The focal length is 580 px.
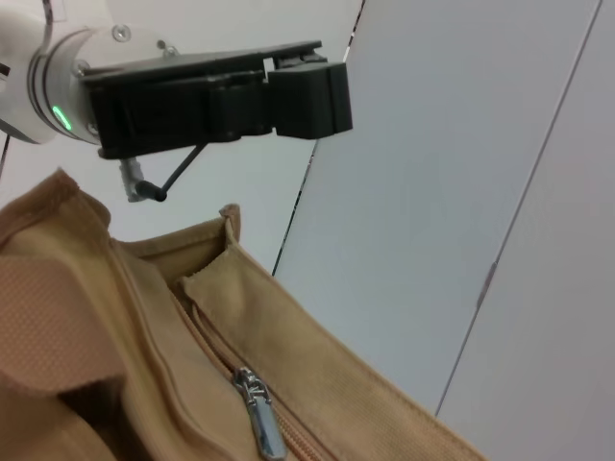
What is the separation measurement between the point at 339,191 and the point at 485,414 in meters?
0.381

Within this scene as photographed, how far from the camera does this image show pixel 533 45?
0.610 m

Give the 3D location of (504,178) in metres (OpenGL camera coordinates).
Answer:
(0.199, 0.056, -0.609)

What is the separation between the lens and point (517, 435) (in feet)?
1.799

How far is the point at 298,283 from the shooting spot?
893 millimetres

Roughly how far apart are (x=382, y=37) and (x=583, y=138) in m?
0.366

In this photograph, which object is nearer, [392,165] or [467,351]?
[467,351]

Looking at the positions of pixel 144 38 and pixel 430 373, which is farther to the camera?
pixel 430 373

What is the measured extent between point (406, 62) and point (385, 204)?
0.619 ft

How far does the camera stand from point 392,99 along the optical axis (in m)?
0.781

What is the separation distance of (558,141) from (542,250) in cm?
10.6

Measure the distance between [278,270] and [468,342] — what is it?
40.6 cm

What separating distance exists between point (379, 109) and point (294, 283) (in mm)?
296

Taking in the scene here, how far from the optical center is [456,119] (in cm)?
68.1

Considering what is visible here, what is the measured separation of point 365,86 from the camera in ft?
2.730

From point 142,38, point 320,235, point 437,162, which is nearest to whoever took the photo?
point 142,38

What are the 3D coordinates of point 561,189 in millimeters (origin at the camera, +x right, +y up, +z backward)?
(233, 40, -552)

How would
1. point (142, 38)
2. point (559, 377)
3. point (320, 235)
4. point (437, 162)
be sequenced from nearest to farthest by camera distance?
point (142, 38)
point (559, 377)
point (437, 162)
point (320, 235)

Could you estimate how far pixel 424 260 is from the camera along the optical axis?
0.688 meters

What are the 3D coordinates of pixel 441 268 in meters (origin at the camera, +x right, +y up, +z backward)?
(0.145, -0.041, -0.662)

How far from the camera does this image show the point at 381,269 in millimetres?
743

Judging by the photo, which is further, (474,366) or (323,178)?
(323,178)

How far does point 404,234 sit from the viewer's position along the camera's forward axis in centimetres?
72.3
